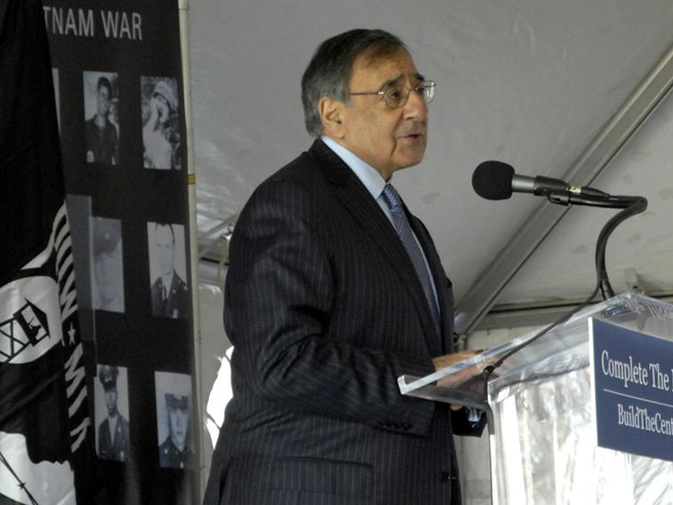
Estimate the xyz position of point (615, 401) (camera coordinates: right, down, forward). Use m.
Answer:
(0.39, 0.21, 3.58)

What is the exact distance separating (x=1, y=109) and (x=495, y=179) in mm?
1280

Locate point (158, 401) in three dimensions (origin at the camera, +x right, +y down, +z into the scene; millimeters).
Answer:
(-418, 350, 5996)

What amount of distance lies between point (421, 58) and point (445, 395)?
4.01 meters

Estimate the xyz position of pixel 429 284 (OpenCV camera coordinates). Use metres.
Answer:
(0.19, 0.06, 5.09)

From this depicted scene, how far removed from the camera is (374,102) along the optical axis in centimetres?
525

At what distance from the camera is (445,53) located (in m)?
7.97

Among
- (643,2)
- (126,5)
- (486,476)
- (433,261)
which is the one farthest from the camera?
(486,476)

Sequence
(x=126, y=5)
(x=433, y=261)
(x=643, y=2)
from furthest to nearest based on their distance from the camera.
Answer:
(x=643, y=2) > (x=126, y=5) > (x=433, y=261)

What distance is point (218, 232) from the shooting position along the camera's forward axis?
8.44m

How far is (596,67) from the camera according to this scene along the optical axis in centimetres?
806

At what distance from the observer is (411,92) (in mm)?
5289

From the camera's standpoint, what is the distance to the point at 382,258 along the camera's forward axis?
478 cm

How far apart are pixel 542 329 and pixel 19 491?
67.2 inches

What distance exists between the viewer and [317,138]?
209 inches

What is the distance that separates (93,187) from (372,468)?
173 centimetres

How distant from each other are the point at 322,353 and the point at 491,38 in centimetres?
364

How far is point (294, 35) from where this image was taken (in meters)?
7.70

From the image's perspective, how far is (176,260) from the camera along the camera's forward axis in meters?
6.09

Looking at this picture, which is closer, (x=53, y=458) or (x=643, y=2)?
(x=53, y=458)

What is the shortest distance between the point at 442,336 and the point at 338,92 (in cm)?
60

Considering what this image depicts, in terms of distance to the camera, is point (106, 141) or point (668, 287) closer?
point (106, 141)
